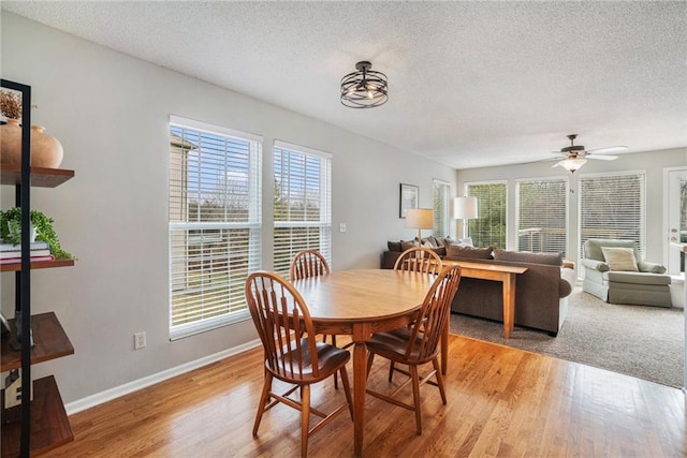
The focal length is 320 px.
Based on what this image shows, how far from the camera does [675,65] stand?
2.36m

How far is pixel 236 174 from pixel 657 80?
11.8ft

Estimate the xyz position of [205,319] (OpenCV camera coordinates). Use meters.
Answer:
(-1.19, 0.78, 2.77)

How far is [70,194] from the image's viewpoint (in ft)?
6.61

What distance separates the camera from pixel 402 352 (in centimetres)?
187

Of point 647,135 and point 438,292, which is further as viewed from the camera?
point 647,135

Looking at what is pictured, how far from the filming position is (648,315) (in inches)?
159

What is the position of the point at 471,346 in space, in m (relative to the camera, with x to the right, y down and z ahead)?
(1.23, 1.13, 3.09)

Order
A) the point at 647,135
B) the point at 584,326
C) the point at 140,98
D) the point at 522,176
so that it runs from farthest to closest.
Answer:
the point at 522,176
the point at 647,135
the point at 584,326
the point at 140,98

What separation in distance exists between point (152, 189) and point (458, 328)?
3282 millimetres

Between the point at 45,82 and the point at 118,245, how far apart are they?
3.49 ft

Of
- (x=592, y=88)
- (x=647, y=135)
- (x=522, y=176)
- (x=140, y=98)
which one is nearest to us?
(x=140, y=98)

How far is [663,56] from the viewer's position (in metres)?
2.23

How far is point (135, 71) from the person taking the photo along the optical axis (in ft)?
7.54

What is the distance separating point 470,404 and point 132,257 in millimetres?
2525

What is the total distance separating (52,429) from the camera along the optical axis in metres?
1.33

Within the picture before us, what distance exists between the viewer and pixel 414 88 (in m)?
2.80

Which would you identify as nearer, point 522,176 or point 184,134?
point 184,134

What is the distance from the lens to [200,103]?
8.74 feet

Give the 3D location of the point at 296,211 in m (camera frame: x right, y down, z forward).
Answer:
(-0.51, -0.19, 3.53)

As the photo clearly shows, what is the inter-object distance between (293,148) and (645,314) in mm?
4806

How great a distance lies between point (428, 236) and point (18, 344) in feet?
17.8

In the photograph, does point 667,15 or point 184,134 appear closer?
point 667,15
